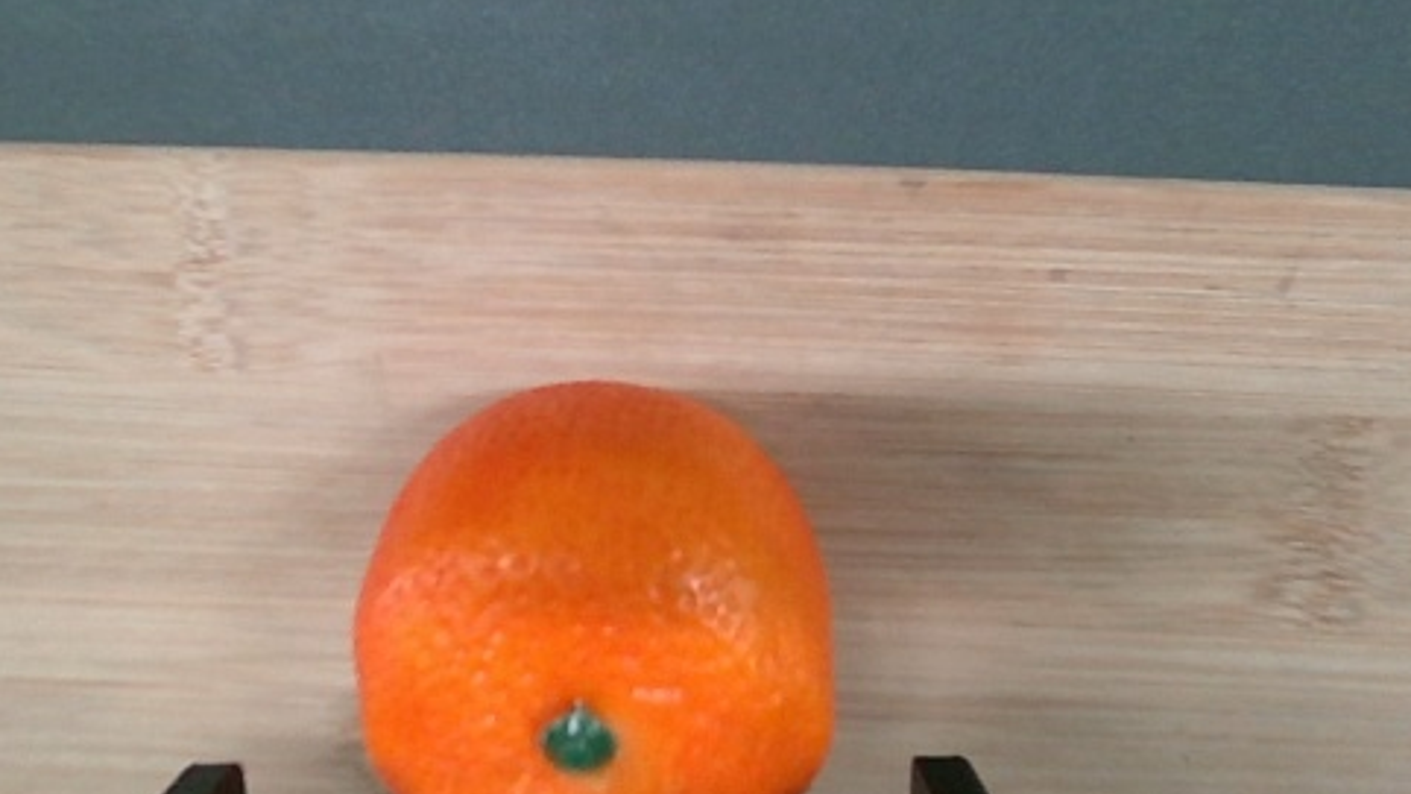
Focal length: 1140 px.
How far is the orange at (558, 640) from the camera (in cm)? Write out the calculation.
Actual span ≈ 6.1 cm
Endpoints: (355, 640), (829, 640)
Apparent span = 829 - 355 = 474 px
Distance from the camera = focal length · actual span / apparent span = 1140 · 6.1 / 474 = 14.7 cm
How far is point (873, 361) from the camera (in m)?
0.181
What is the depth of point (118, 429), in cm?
18.7
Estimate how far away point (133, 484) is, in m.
0.189
